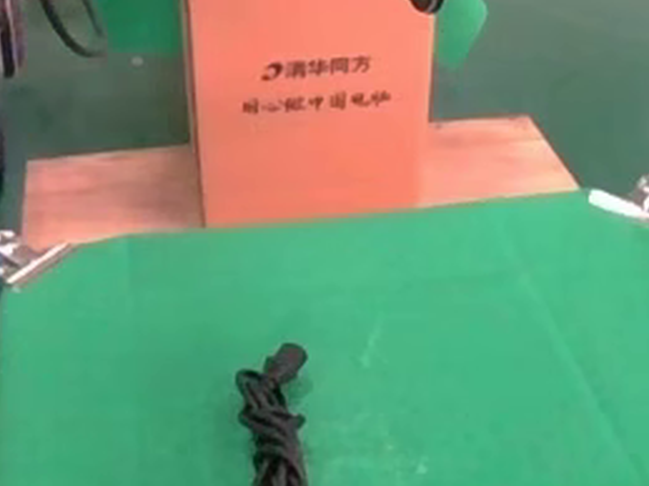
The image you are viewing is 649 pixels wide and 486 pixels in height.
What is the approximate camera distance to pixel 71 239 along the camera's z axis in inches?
81.06

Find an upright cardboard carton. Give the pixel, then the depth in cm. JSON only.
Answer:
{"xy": [306, 66], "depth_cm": 178.9}

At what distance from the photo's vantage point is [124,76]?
2.624 m

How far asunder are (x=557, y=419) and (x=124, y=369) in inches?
12.99

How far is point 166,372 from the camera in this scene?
2.782 ft

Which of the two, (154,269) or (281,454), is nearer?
(281,454)

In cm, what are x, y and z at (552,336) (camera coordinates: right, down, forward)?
(17.9, 7.4, 88.3)

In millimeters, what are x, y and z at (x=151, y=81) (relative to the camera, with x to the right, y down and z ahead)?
(-419, -389, 2603)

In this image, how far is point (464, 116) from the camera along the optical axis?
230.9cm

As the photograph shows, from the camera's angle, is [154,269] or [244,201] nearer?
[154,269]

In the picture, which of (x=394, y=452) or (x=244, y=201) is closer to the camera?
(x=394, y=452)

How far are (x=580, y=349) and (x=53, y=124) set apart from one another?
1809 millimetres

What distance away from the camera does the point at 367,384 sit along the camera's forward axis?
839mm

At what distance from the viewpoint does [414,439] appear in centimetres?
79.4

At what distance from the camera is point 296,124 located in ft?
6.068

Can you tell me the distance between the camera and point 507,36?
2604 mm

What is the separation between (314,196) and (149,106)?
2.353ft

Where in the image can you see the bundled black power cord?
(271,474)

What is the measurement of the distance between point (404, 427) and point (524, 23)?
2004mm
